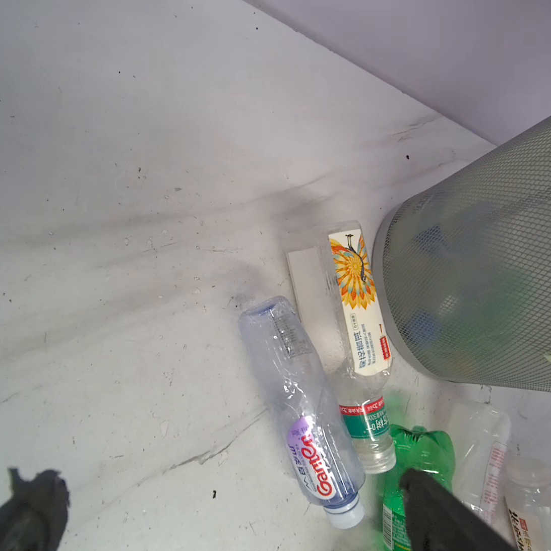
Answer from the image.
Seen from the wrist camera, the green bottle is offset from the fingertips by 17.1 centimetres right.
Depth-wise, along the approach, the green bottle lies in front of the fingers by 15.6 centimetres.
